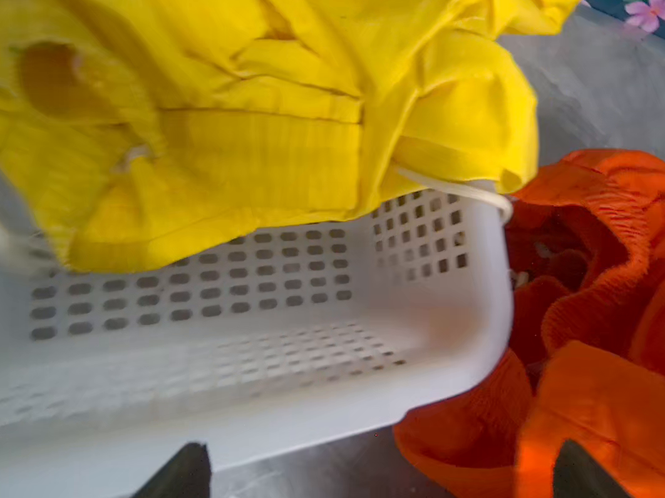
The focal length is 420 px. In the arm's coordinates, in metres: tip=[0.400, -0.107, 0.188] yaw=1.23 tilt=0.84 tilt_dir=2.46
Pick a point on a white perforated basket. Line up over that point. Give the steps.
White perforated basket: pixel (44, 434)
Where the gripper would land: (315, 429)
Error right in the image ≈ -0.087 m
Error up in the image ≈ 0.001 m
Image right, in the arm's axes = (cos(yaw), sin(yaw)) = (cos(1.23), sin(1.23)) = (0.334, 0.942)
Image up, in the arm's axes = (-sin(yaw), cos(yaw)) = (-0.942, 0.334)
Move = error right × image right + error up × image up = -0.087 × (0.334, 0.942) + 0.001 × (-0.942, 0.334) = (-0.030, -0.082) m
Goal = tip + move = (0.400, -0.107) + (-0.030, -0.082) = (0.370, -0.189) m
Length of the move = √((-0.030)² + (-0.082)²) = 0.087 m
Lined up before the move (within 0.02 m)? 0.087 ≥ 0.02, so no
